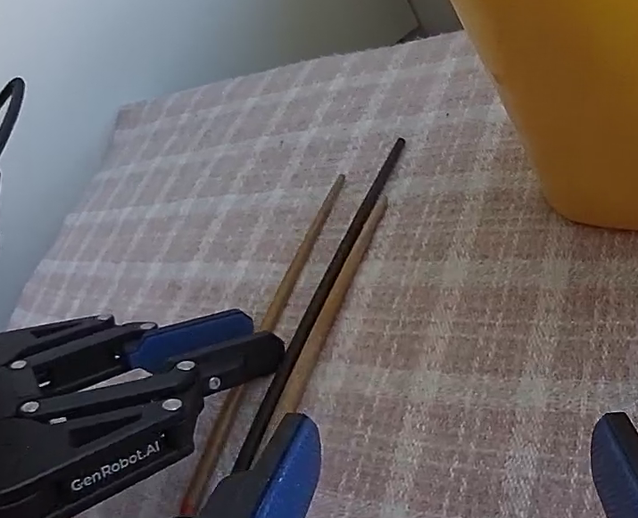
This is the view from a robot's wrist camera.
the surface at [529, 399] range from camera = 6 inches
the surface at [588, 481] z-depth = 5 inches
the surface at [526, 5] camera depth = 5 inches
real distance the surface at [526, 5] to the surface at [330, 356] = 6 inches
estimated depth of the surface at [616, 289] = 7 inches
nearer to lens (the surface at [330, 356] / the surface at [376, 10]) = the surface at [330, 356]
measured depth of the surface at [258, 86] = 16 inches
